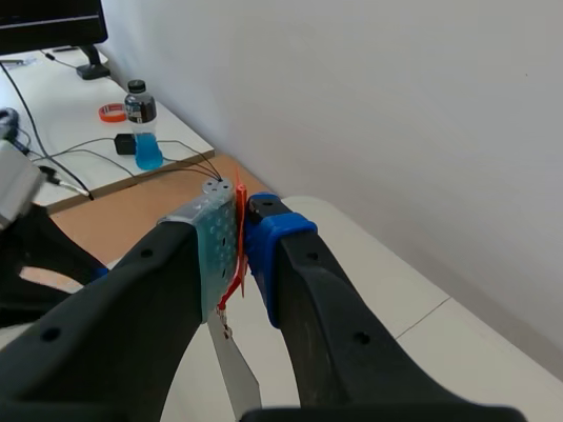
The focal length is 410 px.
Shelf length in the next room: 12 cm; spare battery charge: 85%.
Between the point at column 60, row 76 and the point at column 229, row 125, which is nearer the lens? point at column 229, row 125
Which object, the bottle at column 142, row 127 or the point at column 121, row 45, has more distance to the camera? point at column 121, row 45
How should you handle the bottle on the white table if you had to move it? Grip its sides gently and keep it upright.
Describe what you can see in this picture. Black gripper fingers with teal and blue tips hold a thin red item above a pale surface, with a bottle of blue liquid, a roll of orange tape, cables and a monitor on a white table behind.
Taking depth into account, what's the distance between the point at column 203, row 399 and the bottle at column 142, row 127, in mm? 745
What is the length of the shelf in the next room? 12 cm
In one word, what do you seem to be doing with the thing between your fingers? Gripping
